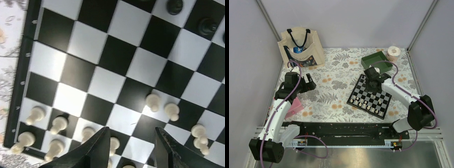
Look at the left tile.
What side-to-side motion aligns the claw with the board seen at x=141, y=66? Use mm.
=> Right by 10 mm
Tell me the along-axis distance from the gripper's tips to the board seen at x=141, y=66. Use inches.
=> 3.1 in
